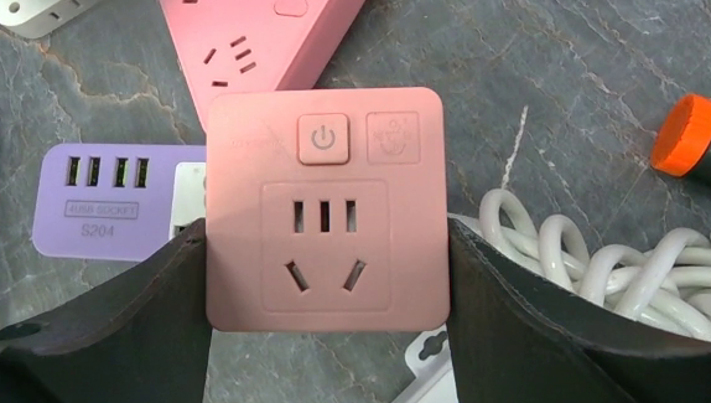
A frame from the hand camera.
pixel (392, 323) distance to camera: 0.13 meters.
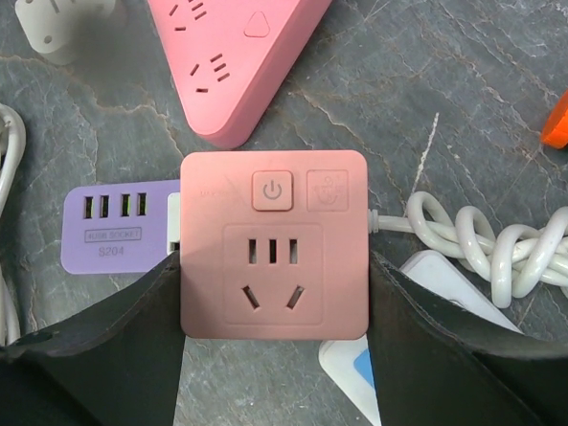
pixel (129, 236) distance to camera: 0.22 meters.
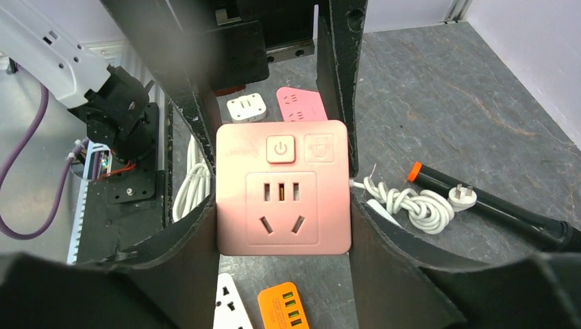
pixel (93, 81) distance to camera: 0.36 meters.
